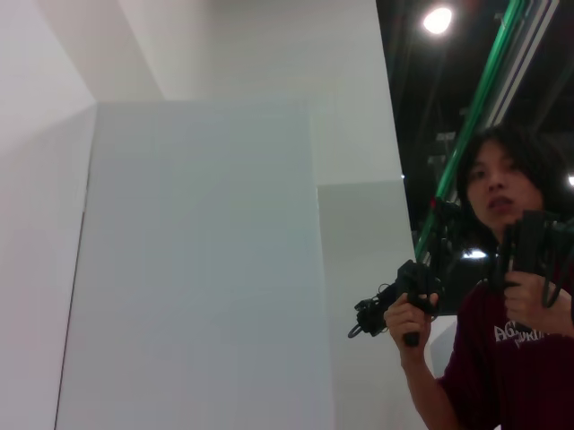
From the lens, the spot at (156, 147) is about 0.98 meters away.
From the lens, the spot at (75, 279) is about 0.86 meters away.
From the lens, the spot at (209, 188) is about 0.94 meters away.
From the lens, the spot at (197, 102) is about 1.02 meters away.
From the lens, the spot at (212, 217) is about 0.91 meters away.
